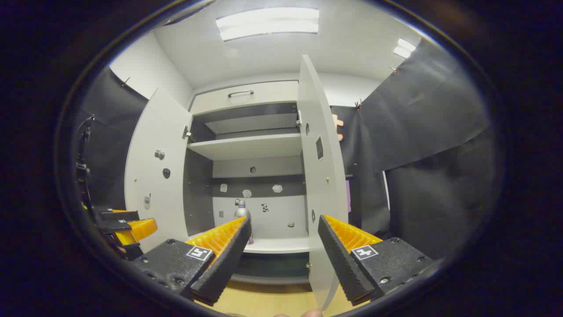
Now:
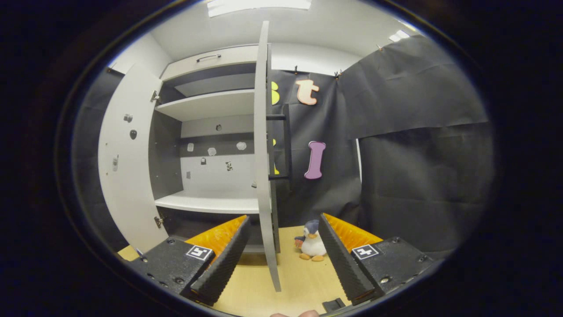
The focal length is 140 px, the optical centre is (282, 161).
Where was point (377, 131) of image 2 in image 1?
[404, 160]
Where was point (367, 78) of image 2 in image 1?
[387, 106]
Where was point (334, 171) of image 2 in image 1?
[363, 204]
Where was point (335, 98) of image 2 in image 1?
[359, 131]
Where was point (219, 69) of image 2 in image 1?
[253, 108]
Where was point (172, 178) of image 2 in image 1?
[206, 217]
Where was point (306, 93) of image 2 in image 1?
[332, 128]
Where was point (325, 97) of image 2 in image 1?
[350, 132]
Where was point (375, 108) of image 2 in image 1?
[399, 138]
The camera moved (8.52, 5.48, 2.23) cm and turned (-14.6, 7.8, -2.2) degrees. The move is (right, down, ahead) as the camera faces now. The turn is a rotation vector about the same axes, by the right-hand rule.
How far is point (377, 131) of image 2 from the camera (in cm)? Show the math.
In image 1: (404, 160)
Lens distortion: too large to triangulate
Depth: about 66.3 cm
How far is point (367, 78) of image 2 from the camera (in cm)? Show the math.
In image 1: (387, 106)
Lens distortion: too large to triangulate
Depth: about 64.4 cm
